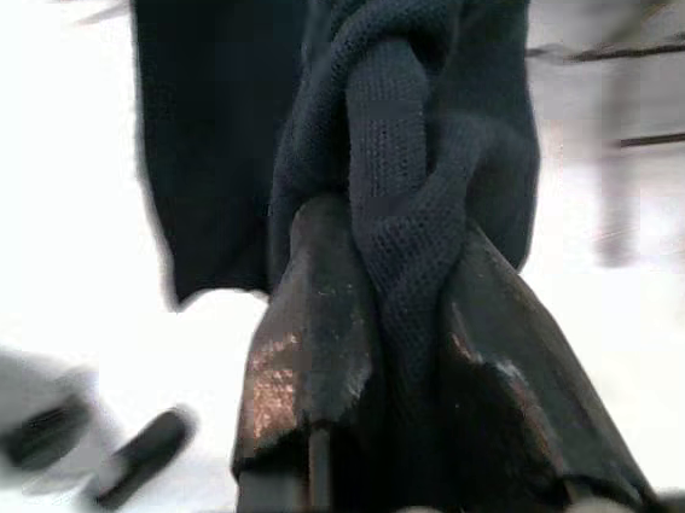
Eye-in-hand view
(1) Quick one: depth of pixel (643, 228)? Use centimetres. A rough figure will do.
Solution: Maybe 88 centimetres.
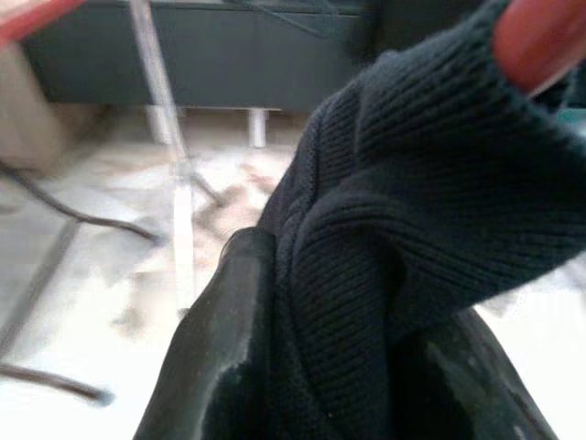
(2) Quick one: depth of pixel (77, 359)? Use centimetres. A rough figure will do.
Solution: Maybe 78 centimetres.
